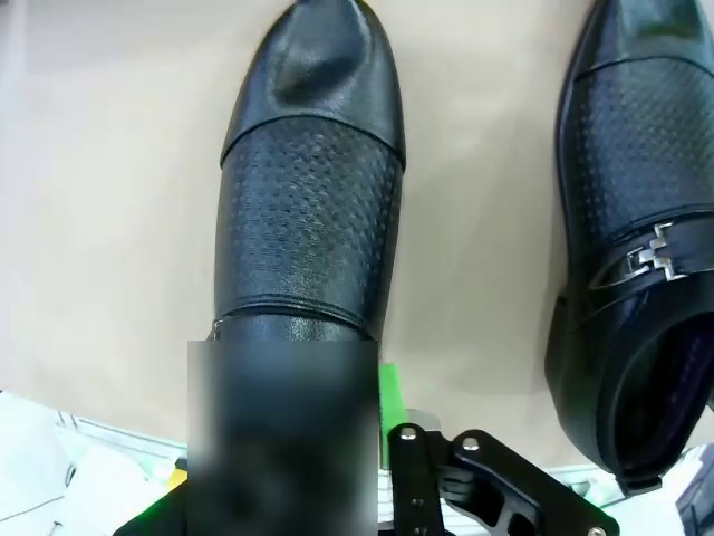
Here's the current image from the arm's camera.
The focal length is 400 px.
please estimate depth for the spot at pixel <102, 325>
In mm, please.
about 246 millimeters
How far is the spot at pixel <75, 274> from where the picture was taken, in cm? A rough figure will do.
about 23 centimeters
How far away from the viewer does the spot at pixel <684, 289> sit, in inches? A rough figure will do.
about 5 inches
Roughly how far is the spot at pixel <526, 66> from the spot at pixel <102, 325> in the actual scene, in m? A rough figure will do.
about 0.31 meters
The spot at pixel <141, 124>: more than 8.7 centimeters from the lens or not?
yes
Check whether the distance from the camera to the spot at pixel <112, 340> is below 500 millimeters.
yes
